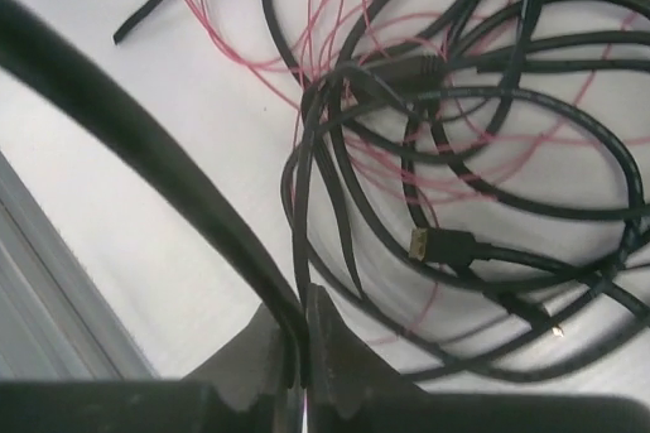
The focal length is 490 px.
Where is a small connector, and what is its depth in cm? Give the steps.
Pixel: (434, 245)
Edges: (411, 243), (476, 250)
Apparent size = sqrt((476 - 411)^2 + (250 - 243)^2) = 65 px
True size ≈ 2.7 cm
Distance = focal length * true size / apparent size = 490 * 2.7 / 65 = 20.4 cm
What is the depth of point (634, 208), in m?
0.19
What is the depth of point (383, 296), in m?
0.23
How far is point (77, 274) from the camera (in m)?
0.29
